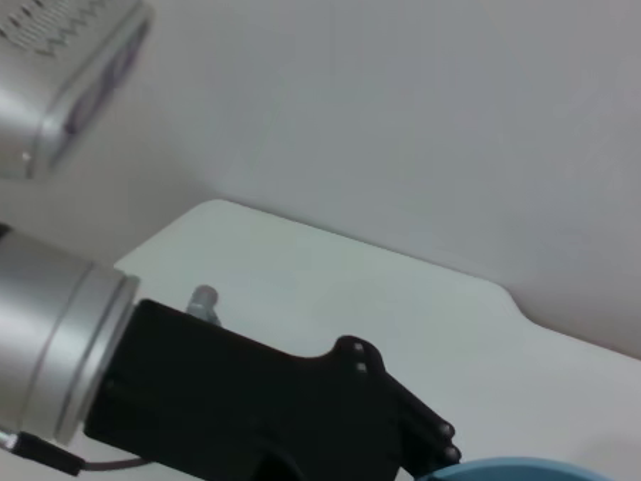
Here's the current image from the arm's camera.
[request] I'm wondering how far the point at <327, 212> is from the point at <442, 448>.
A) 23 inches
B) 6 inches
C) 15 inches
D) 10 inches
[reply] C
[request] Which is closer to where the photo was taken from, the point at <455, 411> or the point at <343, 174>?
A) the point at <343, 174>
B) the point at <455, 411>
[reply] B
[request] Which one is closer to the lens, the point at <246, 4> or the point at <627, 393>, in this image?
A) the point at <627, 393>
B) the point at <246, 4>
[reply] A
[request] The point at <627, 393> is how far from the point at <455, 411>?
A) 7 inches
B) 12 inches
C) 4 inches
[reply] C
